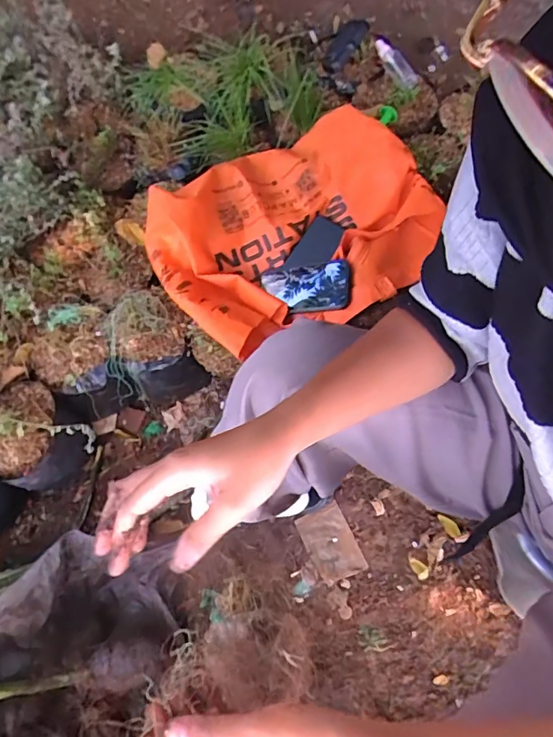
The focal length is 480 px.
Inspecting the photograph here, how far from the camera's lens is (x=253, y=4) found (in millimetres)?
1067

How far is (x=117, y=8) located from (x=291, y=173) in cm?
72.8

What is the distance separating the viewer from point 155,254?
2.380 feet

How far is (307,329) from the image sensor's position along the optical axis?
43.3 centimetres

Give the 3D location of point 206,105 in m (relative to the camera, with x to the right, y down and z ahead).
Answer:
(-0.133, -0.498, 0.903)

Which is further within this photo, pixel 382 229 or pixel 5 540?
pixel 5 540

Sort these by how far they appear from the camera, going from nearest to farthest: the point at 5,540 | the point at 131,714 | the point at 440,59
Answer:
1. the point at 131,714
2. the point at 5,540
3. the point at 440,59

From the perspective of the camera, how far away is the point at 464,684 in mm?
649

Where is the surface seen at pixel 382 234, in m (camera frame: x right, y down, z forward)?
(0.157, -0.199, 0.707)

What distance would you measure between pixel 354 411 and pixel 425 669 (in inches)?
20.43

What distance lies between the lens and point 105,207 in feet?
2.939

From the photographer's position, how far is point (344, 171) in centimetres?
73.8

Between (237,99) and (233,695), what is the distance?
37.82 inches

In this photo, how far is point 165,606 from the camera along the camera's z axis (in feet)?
2.446

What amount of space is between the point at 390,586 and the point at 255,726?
1.654 ft

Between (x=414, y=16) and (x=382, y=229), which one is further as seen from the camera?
(x=414, y=16)

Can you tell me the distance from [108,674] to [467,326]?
0.684m

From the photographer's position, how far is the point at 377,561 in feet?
2.436

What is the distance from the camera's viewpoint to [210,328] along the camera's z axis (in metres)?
0.663

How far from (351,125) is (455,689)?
0.818 meters

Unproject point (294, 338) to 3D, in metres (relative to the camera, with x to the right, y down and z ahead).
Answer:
(0.017, -0.027, 0.431)

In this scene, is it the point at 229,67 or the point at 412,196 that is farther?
the point at 229,67

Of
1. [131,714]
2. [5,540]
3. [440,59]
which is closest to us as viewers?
[131,714]
